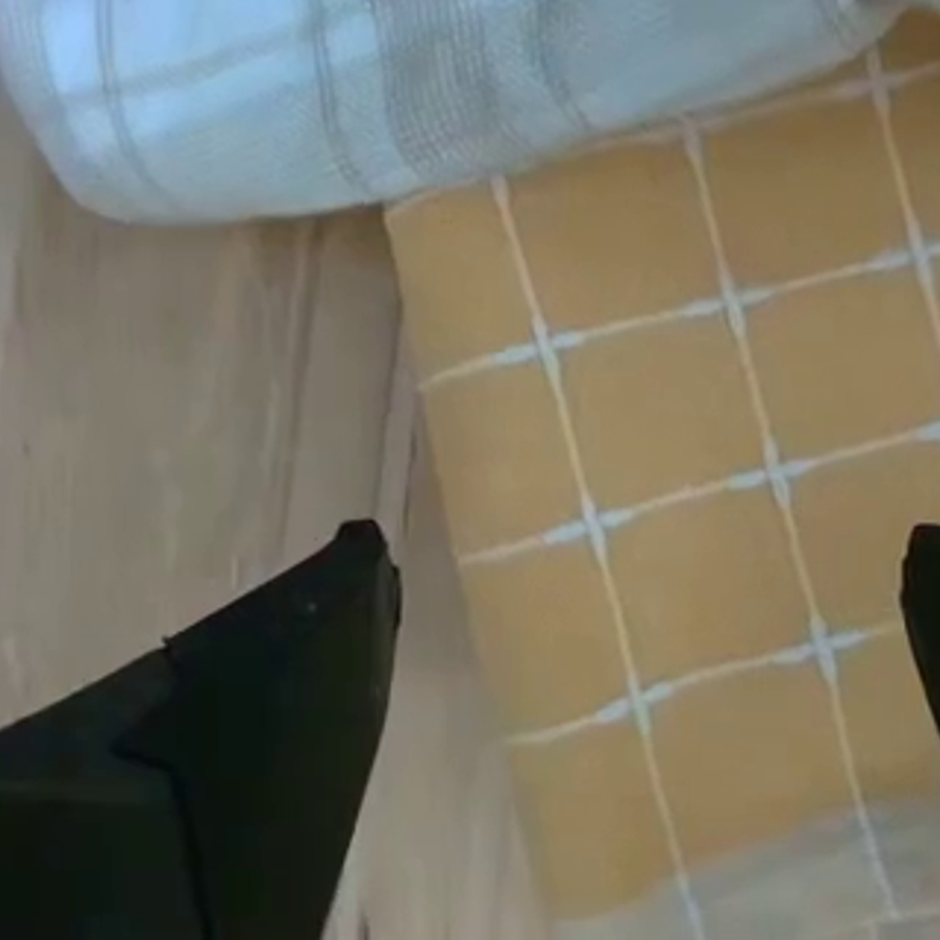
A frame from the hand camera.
Operator: In this wrist-cam shot, is the mustard-yellow grid-patterned cloth seen at x=894, y=412 on the left or the right side of the fingers?
Robot: Right
Operator: How deep is the mustard-yellow grid-patterned cloth seen at x=894, y=412 relative to the fingertips, in the gripper's pointing direction? (Unit: millimetres)
Robot: Approx. 65 millimeters
